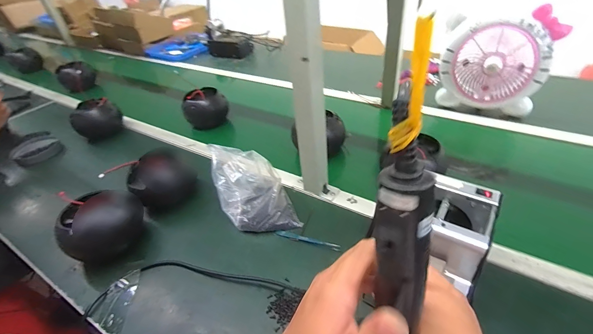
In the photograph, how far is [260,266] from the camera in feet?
1.764

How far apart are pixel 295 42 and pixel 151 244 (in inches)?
17.95

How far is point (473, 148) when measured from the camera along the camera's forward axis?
3.142 ft

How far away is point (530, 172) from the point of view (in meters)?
0.847

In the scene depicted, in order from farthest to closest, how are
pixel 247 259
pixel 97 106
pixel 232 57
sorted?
1. pixel 232 57
2. pixel 97 106
3. pixel 247 259

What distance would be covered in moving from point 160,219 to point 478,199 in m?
0.586

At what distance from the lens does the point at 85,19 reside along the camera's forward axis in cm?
217.4

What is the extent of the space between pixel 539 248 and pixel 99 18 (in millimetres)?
2283

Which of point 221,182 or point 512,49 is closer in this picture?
point 221,182

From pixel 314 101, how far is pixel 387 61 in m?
0.464

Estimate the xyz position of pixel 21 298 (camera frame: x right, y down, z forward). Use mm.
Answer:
(-820, 395, 938)

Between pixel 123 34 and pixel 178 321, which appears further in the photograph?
pixel 123 34

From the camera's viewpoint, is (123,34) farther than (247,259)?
Yes

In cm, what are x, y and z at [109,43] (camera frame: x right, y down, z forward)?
(-108.2, -71.5, 184.2)

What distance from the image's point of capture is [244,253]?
0.569 m

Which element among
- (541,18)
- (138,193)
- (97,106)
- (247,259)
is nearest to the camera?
(247,259)

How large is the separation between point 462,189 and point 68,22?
2638 mm

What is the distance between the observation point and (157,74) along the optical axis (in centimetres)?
172.0

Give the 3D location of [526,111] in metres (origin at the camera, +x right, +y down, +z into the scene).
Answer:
(0.625, -0.150, 0.805)

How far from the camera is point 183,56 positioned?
161.2 centimetres

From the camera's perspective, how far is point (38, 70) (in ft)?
5.500

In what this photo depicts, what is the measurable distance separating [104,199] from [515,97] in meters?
1.017

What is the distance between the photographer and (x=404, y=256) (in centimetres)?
17.4
